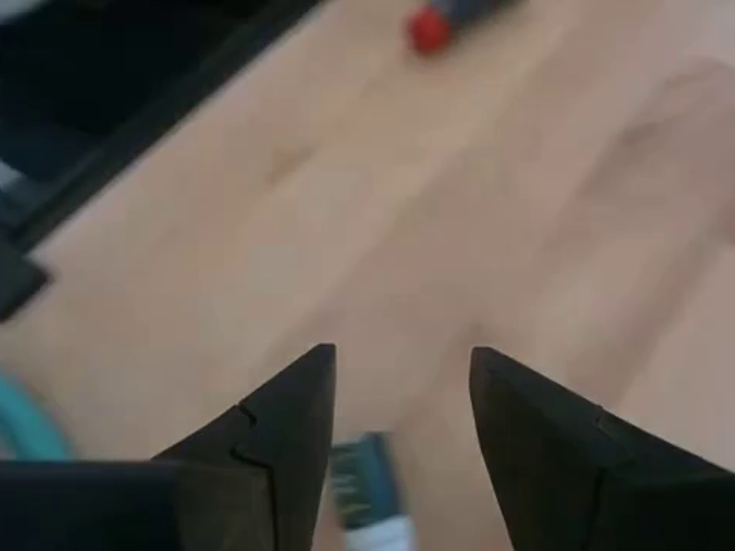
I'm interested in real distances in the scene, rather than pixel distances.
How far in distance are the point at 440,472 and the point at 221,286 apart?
9.8cm

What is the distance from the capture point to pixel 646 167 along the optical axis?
0.19 m

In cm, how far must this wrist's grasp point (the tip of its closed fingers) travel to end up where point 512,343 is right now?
6.7

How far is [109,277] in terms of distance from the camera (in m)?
0.18

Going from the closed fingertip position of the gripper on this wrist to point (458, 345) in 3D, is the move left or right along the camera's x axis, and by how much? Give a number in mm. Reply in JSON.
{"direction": "right", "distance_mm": 20}

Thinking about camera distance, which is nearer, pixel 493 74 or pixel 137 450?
pixel 137 450

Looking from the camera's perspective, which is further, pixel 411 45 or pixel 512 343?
pixel 411 45

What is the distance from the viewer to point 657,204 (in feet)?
0.60

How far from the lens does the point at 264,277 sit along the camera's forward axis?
181mm

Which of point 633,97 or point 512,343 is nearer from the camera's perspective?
point 512,343

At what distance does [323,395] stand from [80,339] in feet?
0.43

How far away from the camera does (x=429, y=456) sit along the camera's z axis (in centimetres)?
15.2

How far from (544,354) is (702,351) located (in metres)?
0.05

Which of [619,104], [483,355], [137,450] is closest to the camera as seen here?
[483,355]

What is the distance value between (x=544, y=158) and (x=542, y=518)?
15.4 centimetres

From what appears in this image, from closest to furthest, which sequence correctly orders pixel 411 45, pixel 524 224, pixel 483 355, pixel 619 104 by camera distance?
pixel 483 355 → pixel 524 224 → pixel 619 104 → pixel 411 45

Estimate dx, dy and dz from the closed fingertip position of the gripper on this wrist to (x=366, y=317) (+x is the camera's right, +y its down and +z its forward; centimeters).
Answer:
(-1.1, -0.5, 6.3)

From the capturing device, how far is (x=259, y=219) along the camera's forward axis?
191 millimetres

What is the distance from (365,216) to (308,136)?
0.05 metres

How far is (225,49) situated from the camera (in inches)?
8.88

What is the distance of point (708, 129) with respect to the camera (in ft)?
0.64

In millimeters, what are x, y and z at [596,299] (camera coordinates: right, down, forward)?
(78, 8, 169)

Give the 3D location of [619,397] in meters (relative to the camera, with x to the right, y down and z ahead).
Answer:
(0.079, 0.038, 0.156)

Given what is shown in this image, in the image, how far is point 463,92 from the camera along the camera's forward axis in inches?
8.31

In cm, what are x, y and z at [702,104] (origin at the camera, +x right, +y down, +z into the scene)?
(13.6, -6.9, 20.1)

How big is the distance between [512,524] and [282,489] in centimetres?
4.3

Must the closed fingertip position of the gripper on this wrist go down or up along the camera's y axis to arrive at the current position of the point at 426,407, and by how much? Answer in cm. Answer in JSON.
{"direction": "down", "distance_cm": 2.3}
